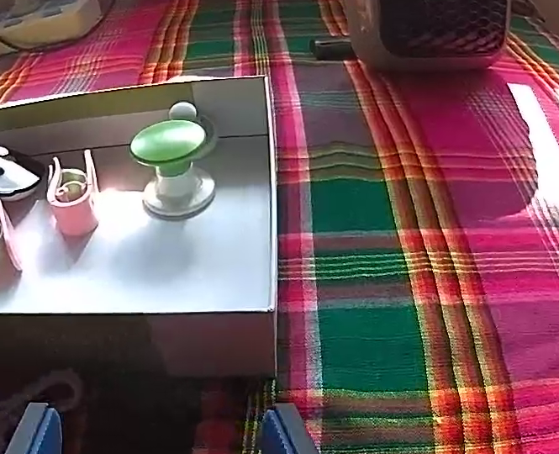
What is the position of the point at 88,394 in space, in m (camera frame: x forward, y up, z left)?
(0.160, -0.057, 0.064)

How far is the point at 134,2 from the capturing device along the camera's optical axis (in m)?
0.493

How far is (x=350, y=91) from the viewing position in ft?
1.036

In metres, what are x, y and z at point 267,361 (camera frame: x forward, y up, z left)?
(0.157, -0.041, 0.003)

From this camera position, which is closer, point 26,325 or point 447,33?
point 26,325

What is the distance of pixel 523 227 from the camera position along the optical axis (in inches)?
8.69

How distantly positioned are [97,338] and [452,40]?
0.914 feet

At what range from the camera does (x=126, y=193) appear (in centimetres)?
24.0

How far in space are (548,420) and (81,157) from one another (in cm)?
25.1

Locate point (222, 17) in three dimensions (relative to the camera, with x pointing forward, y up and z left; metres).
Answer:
(0.433, 0.187, 0.043)

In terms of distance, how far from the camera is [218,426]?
15.4 centimetres

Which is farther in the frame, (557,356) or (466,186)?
(466,186)

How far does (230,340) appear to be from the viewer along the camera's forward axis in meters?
0.150

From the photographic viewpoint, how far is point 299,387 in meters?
0.163

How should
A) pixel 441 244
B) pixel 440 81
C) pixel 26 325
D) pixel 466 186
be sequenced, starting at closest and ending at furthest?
1. pixel 26 325
2. pixel 441 244
3. pixel 466 186
4. pixel 440 81

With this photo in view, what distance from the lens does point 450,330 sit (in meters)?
0.178

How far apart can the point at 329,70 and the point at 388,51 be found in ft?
0.148

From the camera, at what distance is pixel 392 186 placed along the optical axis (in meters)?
0.242

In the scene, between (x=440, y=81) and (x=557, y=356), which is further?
(x=440, y=81)

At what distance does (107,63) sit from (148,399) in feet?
0.956

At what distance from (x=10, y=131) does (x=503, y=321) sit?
0.262 m

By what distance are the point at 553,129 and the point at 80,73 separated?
0.334 m

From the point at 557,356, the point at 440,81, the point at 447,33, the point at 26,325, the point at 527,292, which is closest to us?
the point at 26,325
